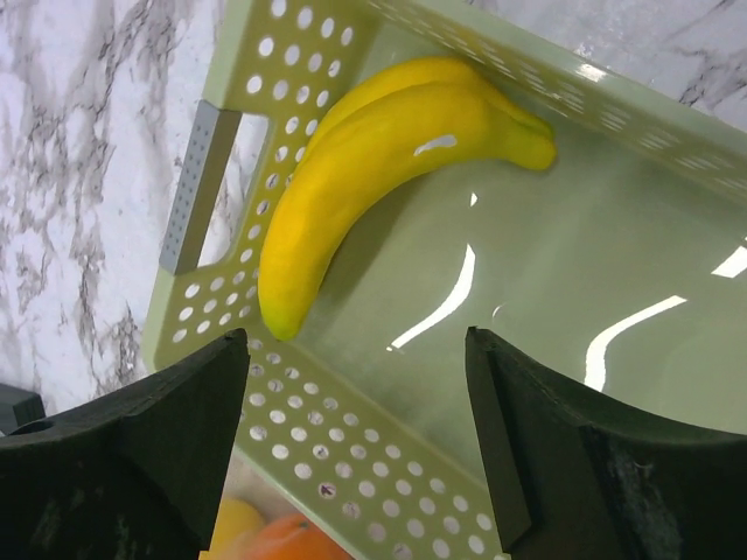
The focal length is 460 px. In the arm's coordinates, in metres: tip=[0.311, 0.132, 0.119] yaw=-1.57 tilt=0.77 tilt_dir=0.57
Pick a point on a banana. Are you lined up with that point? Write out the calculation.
Banana: at (421, 128)
Going straight down, the gripper lands at: (457, 278)
Error right in the picture ≈ 0.005 m, after correcting for the viewing angle (in raw pixels, the point is left of the landing spot)
Error up in the picture ≈ 0.069 m
Picture right, in the arm's axes = (cos(yaw), sin(yaw)) = (cos(-1.57), sin(-1.57)) = (0.001, -1.000)
Picture up, in the arm's axes = (-sin(yaw), cos(yaw)) = (1.000, 0.001)
Move = error right × picture right + error up × picture up = 0.005 × (0.001, -1.000) + 0.069 × (1.000, 0.001) = (0.069, -0.005) m
Goal = tip + move = (0.311, 0.132) + (0.069, -0.005) = (0.380, 0.127) m
Distance to move = √(0.069² + (-0.005)²) = 0.069 m
Lined up (within 0.02 m)? 0.069 ≥ 0.02, so no
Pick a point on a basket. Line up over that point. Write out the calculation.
Basket: at (358, 425)
Going straight down, the gripper lands at: (457, 278)
Error right in the picture ≈ -0.049 m
Error up in the picture ≈ -0.086 m
Picture right, in the arm's axes = (cos(yaw), sin(yaw)) = (cos(-1.57), sin(-1.57)) = (0.001, -1.000)
Picture up, in the arm's axes = (-sin(yaw), cos(yaw)) = (1.000, 0.001)
Move = error right × picture right + error up × picture up = -0.049 × (0.001, -1.000) + (-0.086) × (1.000, 0.001) = (-0.086, 0.049) m
Goal = tip + move = (0.311, 0.132) + (-0.086, 0.049) = (0.225, 0.181) m
Distance to move = √((-0.086)² + 0.049²) = 0.099 m
Lined up already (within 0.02 m)? 0.099 ≥ 0.02, so no
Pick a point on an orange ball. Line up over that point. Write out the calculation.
Orange ball: at (292, 537)
Going straight down, the gripper lands at: (457, 278)
Error right in the picture ≈ -0.086 m
Error up in the picture ≈ -0.161 m
Picture right, in the arm's axes = (cos(yaw), sin(yaw)) = (cos(-1.57), sin(-1.57)) = (0.001, -1.000)
Picture up, in the arm's axes = (-sin(yaw), cos(yaw)) = (1.000, 0.001)
Move = error right × picture right + error up × picture up = -0.086 × (0.001, -1.000) + (-0.161) × (1.000, 0.001) = (-0.161, 0.086) m
Goal = tip + move = (0.311, 0.132) + (-0.161, 0.086) = (0.150, 0.218) m
Distance to move = √((-0.161)² + 0.086²) = 0.183 m
Lined up already (within 0.02 m)? 0.183 ≥ 0.02, so no
